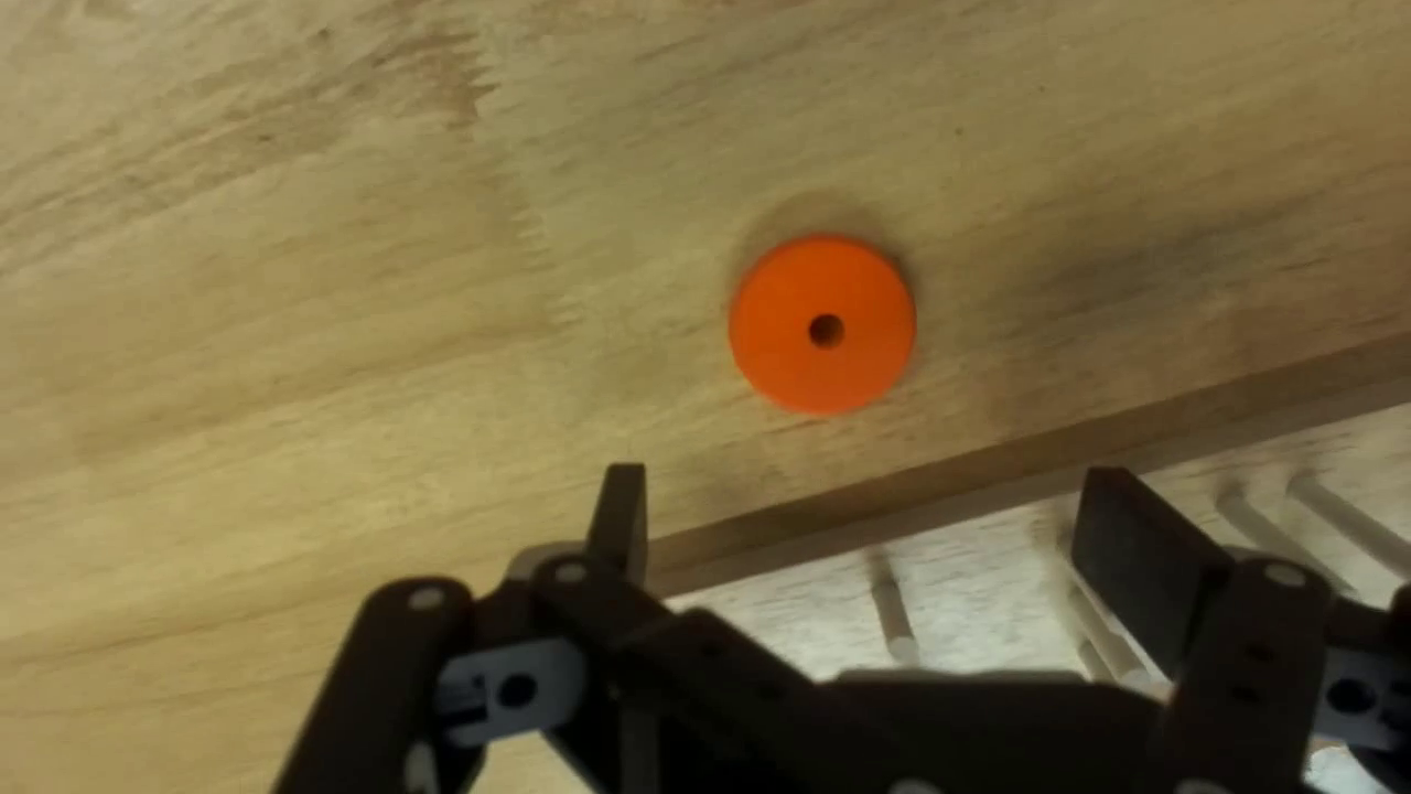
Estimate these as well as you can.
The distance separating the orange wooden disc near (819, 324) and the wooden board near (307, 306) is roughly 4 inches.
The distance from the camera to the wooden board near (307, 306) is 7 inches.
